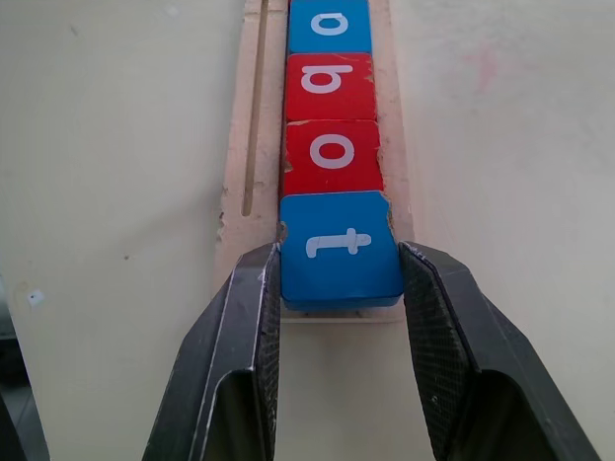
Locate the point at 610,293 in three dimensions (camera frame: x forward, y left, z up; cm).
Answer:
(11.1, -8.7, -1.8)

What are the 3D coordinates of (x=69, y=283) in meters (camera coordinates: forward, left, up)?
(0.122, 0.076, -0.017)

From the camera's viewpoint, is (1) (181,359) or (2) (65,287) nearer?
(1) (181,359)

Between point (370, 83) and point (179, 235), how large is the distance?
0.270ft

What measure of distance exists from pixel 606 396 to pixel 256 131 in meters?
0.127

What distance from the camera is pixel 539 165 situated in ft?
0.424

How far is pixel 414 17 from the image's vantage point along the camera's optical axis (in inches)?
6.11

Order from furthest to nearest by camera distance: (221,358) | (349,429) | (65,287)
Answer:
(65,287) → (349,429) → (221,358)

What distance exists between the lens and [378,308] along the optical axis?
10.4 cm

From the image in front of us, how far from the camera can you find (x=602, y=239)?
0.387 feet

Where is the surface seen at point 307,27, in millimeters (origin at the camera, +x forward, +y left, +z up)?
(139, 0, 74)

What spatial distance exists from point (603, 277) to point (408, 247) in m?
0.067

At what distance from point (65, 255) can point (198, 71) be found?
8.3 cm

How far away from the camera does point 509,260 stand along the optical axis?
0.116 metres

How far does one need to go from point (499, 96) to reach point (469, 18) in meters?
0.040

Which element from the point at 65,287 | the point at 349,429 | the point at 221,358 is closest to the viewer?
the point at 221,358

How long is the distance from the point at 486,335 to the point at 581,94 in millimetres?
124

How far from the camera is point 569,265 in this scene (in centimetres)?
11.5

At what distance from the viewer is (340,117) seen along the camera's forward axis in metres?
0.121

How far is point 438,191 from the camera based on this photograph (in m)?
0.125

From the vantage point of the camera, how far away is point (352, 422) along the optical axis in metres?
0.091

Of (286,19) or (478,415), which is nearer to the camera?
(478,415)

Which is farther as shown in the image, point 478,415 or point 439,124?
point 439,124
